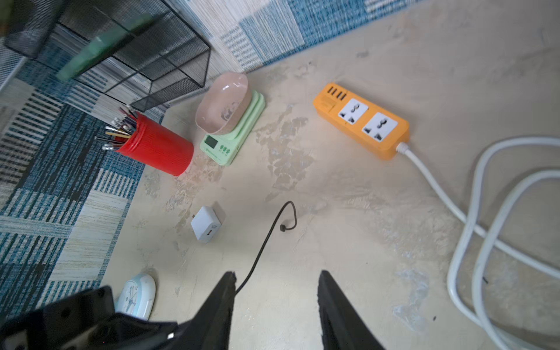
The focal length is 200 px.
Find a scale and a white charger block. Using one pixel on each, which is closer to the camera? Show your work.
Scale: pixel (220, 146), depth ≈ 48.0 cm
White charger block: pixel (205, 222), depth ≈ 40.9 cm
Comparison: 40.9 < 48.0
Closer to the camera: white charger block
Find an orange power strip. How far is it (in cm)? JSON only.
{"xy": [368, 123], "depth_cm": 29.2}
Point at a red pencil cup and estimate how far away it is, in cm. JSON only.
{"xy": [154, 145], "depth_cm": 49.0}
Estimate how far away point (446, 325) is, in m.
0.20
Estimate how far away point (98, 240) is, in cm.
65.2
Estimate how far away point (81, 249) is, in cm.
61.9
